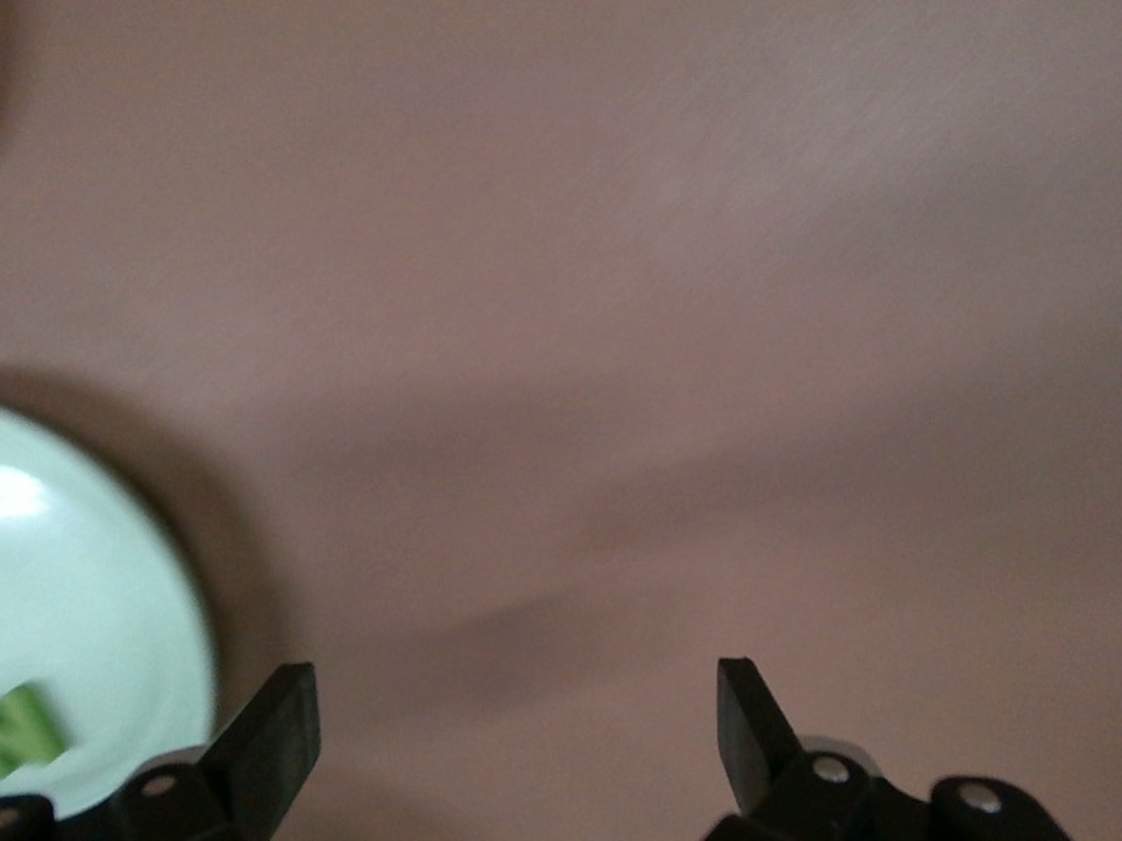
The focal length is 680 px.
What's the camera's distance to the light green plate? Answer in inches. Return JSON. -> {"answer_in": 9.9}
